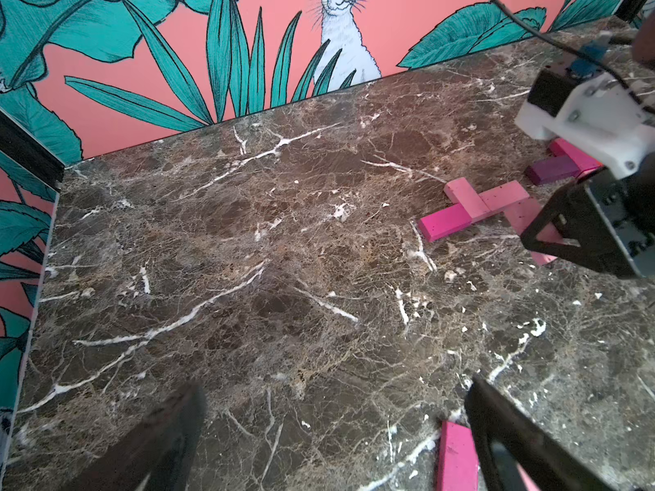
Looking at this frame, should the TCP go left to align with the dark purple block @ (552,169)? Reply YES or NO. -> NO
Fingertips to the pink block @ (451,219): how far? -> 31.0 cm
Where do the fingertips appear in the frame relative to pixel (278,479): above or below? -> above
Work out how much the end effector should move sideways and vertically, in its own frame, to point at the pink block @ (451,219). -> right: 15.2 cm and down: 5.2 cm
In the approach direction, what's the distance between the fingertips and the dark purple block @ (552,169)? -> 32.2 cm
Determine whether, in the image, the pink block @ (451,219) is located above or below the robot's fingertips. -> above
